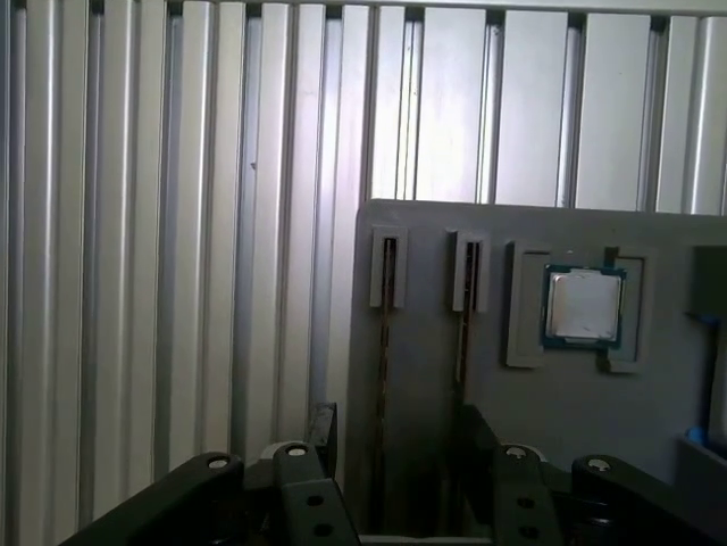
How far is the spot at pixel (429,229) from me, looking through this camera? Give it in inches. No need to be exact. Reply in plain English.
The depth is 8 inches.
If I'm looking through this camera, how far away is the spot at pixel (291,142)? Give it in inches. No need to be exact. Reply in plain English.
It's roughly 9 inches from the lens.
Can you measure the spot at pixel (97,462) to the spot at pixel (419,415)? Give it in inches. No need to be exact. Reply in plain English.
~7 inches
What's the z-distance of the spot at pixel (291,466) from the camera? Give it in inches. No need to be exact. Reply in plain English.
I'd estimate 4 inches.
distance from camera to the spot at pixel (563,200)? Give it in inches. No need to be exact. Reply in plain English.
About 9 inches from the camera.
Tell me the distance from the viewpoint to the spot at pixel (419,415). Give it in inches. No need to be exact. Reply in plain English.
It's 9 inches away.
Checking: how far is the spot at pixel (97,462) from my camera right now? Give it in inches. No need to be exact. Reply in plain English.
It's 9 inches away.
